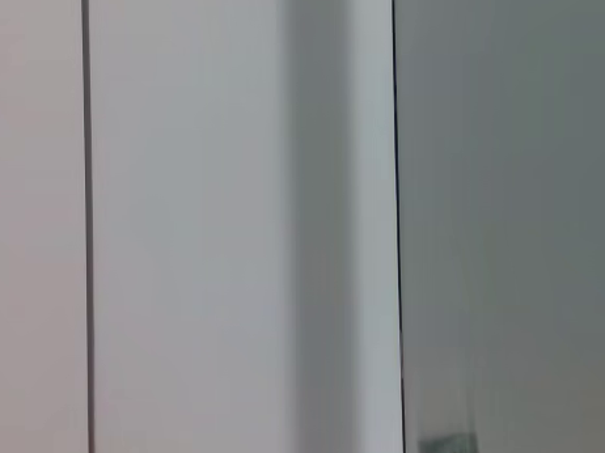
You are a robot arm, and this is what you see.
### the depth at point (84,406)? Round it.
0.39 m

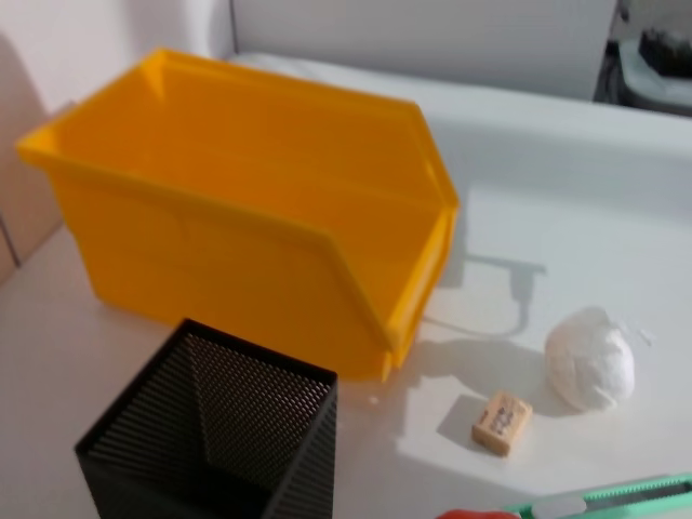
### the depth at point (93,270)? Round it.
0.41 m

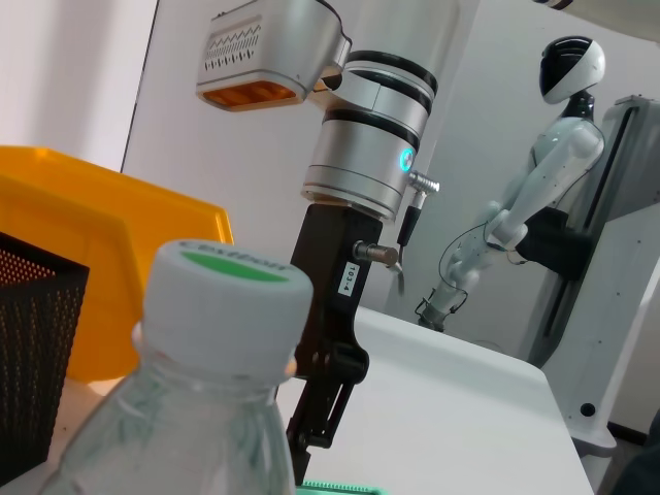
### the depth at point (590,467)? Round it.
1.92 m

